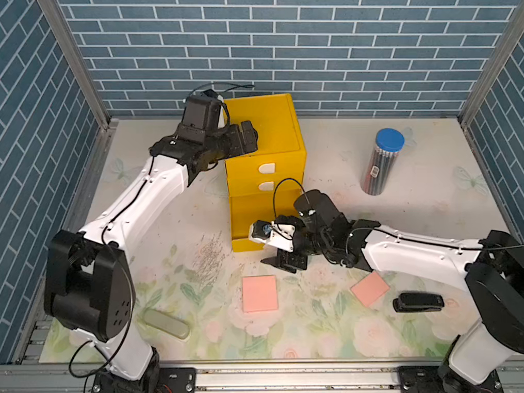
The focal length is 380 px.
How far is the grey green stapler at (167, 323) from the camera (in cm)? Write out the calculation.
Physical span: about 11.0 cm
Edge pixels: (144, 314), (190, 332)
Span in the image = sqrt((190 - 144)^2 + (332 - 314)^2) = 49 px
Depth = focal length * physical span / span in the image = 380 * 11.0 / 49 = 85.3 cm
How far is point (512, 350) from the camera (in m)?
0.488
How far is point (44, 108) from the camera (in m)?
0.957
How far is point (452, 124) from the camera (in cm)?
125.6
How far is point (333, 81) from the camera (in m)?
1.161
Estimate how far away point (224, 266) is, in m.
0.921
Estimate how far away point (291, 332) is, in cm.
83.0
